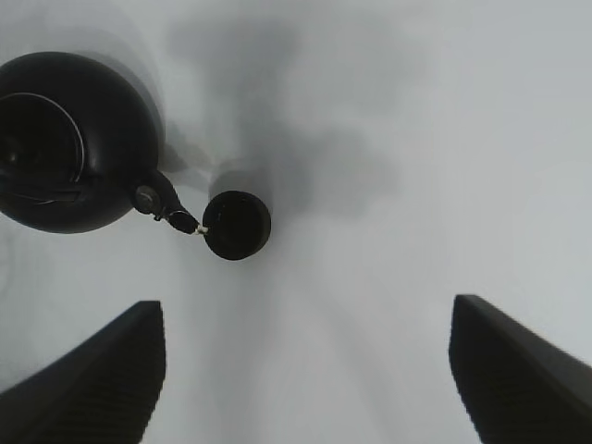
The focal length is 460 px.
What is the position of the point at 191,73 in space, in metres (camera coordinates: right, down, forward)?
(-0.081, -0.102, 0.359)

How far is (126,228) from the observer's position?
38.0 centimetres

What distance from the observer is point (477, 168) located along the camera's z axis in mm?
306

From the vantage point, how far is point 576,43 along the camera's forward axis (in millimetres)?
290

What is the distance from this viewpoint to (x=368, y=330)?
0.327 metres

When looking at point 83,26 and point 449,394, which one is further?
point 83,26

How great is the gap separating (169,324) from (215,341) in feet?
0.133

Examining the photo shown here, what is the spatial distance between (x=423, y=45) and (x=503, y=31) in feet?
0.164

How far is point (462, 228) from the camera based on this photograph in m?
0.309

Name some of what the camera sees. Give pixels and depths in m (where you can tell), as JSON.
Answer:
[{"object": "kettle", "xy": [65, 153]}, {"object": "teacup", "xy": [238, 225], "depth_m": 0.316}]

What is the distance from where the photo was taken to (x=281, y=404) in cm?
34.6

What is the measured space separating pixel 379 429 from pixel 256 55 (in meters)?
0.283

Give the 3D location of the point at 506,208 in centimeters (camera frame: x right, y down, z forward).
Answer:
(13.6, 0.2, 30.2)

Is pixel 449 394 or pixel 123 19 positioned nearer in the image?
pixel 449 394

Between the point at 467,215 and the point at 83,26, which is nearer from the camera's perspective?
the point at 467,215

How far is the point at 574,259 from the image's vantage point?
11.43 inches

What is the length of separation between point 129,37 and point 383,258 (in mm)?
263

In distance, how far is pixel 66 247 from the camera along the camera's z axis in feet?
1.300
